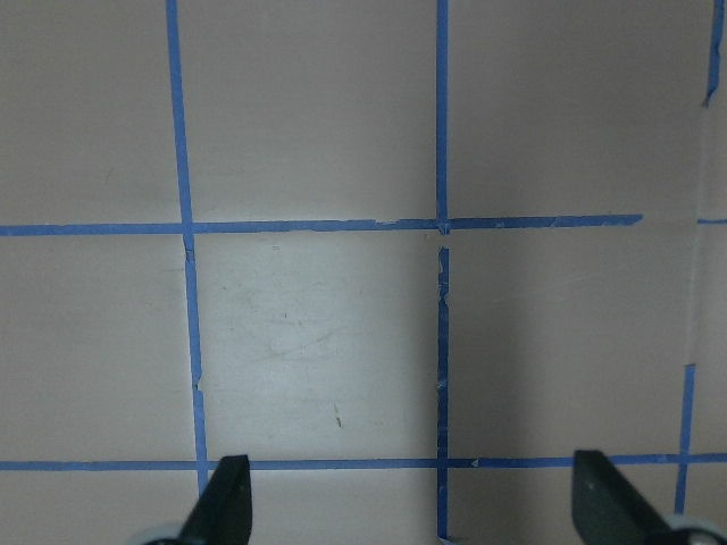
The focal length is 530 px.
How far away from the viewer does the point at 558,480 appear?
0.53 metres

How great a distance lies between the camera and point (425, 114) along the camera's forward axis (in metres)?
0.48

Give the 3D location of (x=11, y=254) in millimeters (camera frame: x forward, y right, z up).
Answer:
(500, -337, 19)

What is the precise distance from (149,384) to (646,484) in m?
0.51

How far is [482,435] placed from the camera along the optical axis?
1.711ft

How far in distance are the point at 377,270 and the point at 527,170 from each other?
166mm

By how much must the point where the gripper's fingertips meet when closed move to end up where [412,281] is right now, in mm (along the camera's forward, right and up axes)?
(340, 31, 52)

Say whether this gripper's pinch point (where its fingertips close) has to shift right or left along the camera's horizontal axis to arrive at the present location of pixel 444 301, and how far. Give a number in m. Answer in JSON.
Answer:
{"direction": "right", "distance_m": 0.062}

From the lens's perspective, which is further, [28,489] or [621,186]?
[28,489]

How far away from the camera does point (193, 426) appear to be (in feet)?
1.72

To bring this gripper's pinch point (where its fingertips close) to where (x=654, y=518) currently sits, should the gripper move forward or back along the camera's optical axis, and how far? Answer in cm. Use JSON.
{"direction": "back", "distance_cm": 4.9}

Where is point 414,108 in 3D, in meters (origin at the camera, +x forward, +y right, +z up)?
(0.478, 0.043, 0.151)

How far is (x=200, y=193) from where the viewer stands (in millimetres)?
490

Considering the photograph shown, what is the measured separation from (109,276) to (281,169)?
194 mm

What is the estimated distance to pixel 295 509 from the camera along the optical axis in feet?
1.75

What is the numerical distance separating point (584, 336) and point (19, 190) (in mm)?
551

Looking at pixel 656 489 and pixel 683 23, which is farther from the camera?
pixel 656 489

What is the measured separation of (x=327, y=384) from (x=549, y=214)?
0.872 ft

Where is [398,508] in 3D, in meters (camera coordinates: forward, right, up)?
(0.533, 0.032, -0.236)

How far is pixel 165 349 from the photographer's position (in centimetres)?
51.2

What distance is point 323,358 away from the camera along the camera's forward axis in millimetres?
512

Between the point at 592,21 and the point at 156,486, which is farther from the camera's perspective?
the point at 156,486

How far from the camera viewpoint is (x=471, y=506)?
533mm

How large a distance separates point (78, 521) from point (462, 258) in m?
0.47

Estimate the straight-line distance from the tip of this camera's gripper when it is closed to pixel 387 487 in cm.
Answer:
40.2
